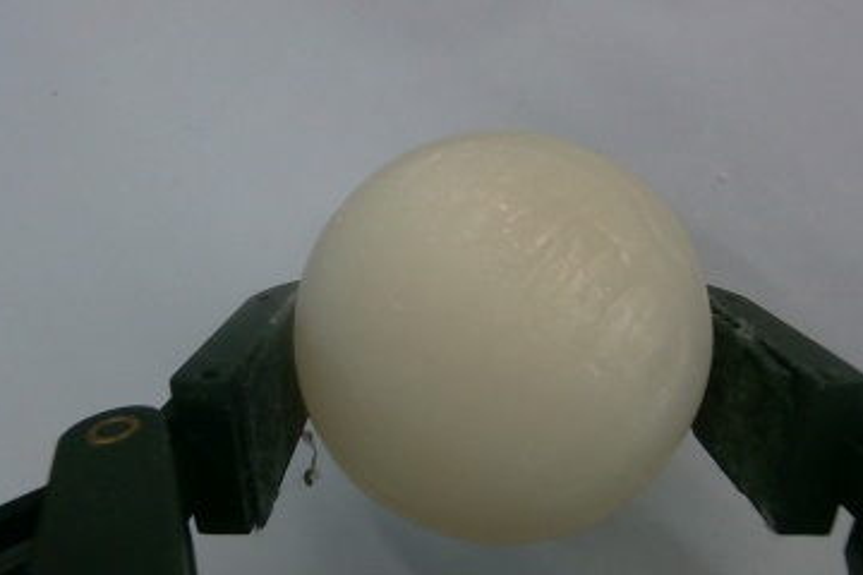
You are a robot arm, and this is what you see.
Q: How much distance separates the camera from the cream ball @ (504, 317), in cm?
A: 7.0 cm
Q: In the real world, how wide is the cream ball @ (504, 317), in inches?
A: 2.5 in
